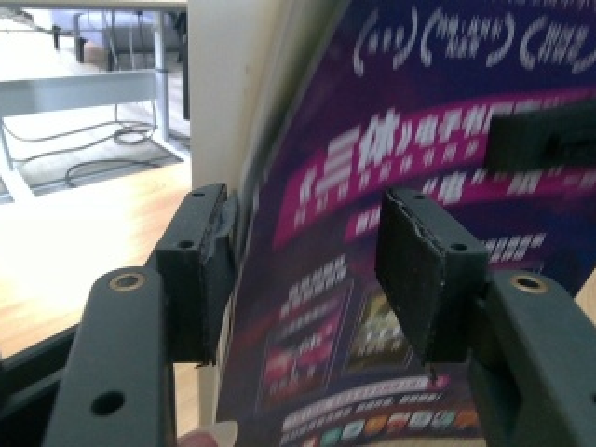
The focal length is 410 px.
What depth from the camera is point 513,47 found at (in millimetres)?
136

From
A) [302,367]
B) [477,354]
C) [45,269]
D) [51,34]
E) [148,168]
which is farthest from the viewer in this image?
[51,34]

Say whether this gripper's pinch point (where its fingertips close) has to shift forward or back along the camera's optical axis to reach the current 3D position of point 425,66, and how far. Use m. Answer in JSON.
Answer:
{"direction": "forward", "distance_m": 0.019}

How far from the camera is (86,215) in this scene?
1.387 ft

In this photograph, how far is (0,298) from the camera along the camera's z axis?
1.009ft

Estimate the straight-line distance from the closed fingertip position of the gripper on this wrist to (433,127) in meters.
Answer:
0.061

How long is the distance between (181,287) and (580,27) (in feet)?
0.490

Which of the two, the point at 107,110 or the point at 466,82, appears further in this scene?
the point at 107,110

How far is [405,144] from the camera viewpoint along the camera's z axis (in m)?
0.139

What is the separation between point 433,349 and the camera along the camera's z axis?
0.086 m

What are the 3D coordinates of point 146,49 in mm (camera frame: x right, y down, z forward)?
(-1068, -1223, 2779)

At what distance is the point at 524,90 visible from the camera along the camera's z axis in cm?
14.4

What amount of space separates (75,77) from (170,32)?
541 millimetres

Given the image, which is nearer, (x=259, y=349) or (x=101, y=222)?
(x=259, y=349)

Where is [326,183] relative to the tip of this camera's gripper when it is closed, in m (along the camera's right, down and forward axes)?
(0.004, -0.015, 0.018)

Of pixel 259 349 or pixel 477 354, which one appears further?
pixel 259 349

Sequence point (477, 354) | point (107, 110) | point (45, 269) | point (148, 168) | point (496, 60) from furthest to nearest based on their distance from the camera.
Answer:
point (107, 110) → point (148, 168) → point (45, 269) → point (496, 60) → point (477, 354)

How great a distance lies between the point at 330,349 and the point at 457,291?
0.098 m

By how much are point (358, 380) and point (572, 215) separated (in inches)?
4.52

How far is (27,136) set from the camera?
1.938 metres

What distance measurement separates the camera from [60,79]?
5.226 feet

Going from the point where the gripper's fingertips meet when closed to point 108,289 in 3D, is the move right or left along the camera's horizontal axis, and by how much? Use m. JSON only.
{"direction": "left", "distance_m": 0.038}

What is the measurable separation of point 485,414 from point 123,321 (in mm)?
64

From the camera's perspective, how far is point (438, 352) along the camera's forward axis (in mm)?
86

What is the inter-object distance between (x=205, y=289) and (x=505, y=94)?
0.125 meters

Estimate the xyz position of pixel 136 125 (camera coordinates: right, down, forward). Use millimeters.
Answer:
(-909, -550, 2230)

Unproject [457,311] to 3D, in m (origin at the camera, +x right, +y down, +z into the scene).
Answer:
(0.032, 0.018, 0.082)
